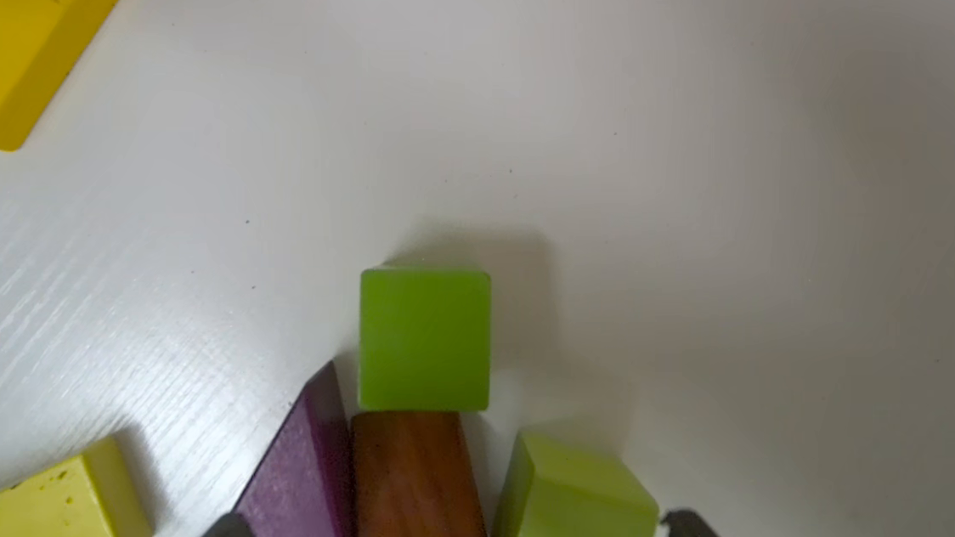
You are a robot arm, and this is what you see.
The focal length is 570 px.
Ignore everything else; how wide is the green cube @ (423,309)? Report lengths in mm.
30 mm.

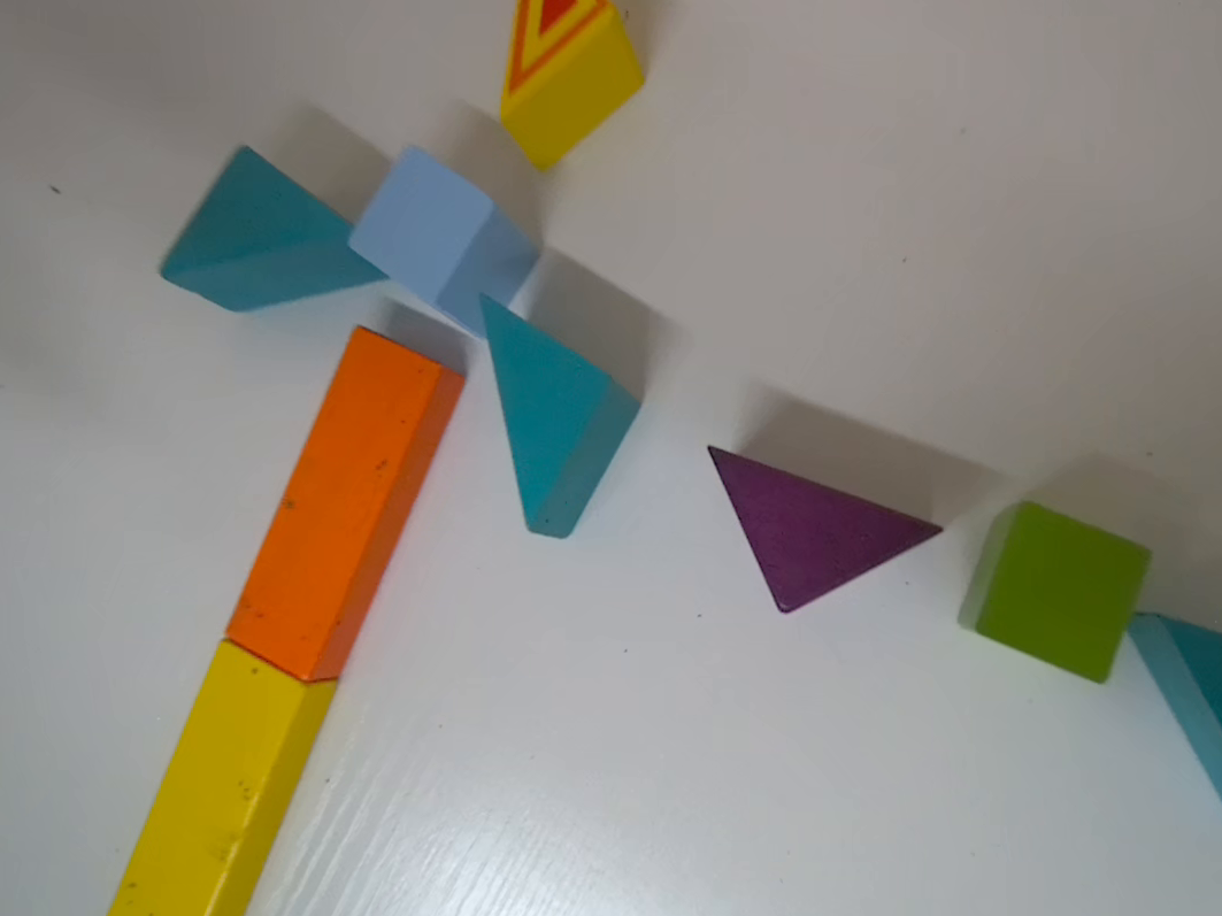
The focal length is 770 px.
Ignore everything else; how wide is the orange bar? Report lengths in mm.
34 mm.

